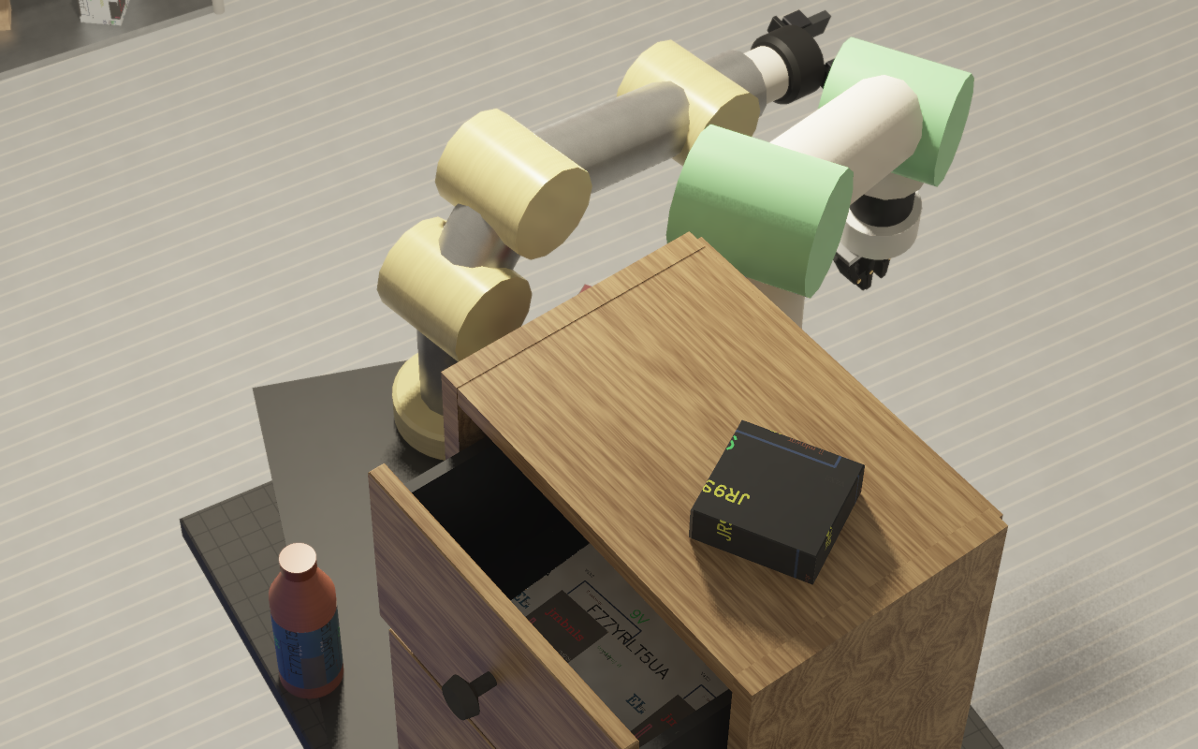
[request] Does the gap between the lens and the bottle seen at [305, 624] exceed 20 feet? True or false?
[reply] False.
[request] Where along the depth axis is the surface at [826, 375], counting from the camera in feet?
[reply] 5.3 feet.
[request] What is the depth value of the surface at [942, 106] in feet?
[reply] 7.0 feet.
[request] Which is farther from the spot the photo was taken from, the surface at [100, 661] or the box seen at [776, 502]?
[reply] The surface at [100, 661].
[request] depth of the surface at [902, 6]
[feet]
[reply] 13.5 feet.
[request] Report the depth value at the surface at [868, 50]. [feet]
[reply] 7.1 feet.
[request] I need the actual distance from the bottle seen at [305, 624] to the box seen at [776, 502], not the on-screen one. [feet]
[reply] 2.5 feet.
